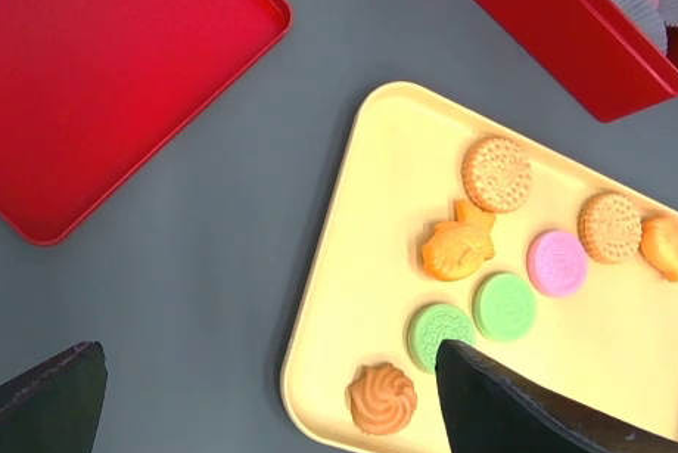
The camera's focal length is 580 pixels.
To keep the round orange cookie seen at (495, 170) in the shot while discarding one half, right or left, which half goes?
left
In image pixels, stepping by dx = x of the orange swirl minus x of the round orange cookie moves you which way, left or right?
left
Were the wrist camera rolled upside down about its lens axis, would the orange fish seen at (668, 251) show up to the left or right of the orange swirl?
left
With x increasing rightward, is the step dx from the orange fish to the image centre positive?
no
